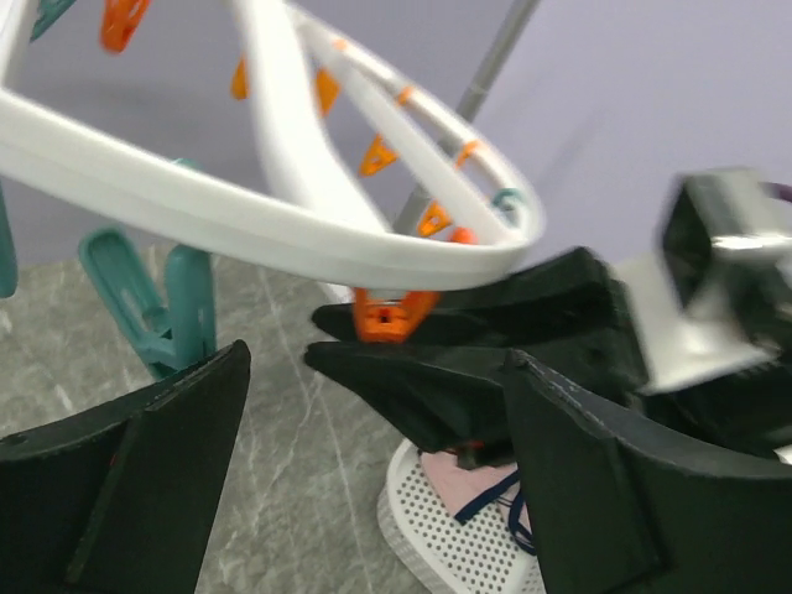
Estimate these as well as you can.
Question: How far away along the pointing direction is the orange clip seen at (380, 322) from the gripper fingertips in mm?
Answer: 35mm

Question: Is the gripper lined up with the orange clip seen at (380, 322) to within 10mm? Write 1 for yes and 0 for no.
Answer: 0

